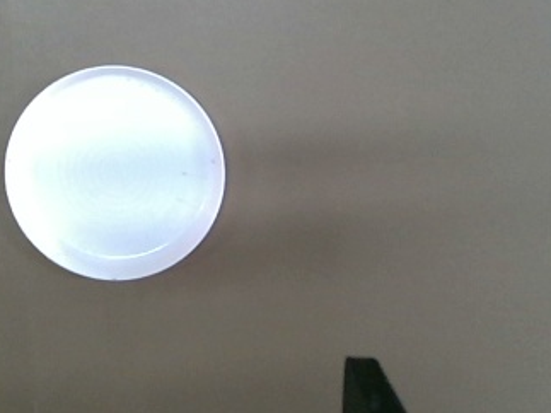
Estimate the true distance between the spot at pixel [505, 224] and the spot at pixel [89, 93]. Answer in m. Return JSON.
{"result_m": 0.387}
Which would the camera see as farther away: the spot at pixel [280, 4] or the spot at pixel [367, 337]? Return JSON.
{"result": "spot at pixel [367, 337]"}
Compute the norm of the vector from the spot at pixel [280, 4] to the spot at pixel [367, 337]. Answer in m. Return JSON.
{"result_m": 0.311}
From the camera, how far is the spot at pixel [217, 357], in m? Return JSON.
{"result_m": 0.618}
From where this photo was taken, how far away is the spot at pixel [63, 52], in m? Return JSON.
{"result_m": 0.530}
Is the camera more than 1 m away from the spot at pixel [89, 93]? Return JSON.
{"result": false}
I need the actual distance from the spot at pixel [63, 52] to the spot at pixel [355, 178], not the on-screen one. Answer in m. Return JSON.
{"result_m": 0.275}
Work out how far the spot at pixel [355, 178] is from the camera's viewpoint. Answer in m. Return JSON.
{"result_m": 0.593}
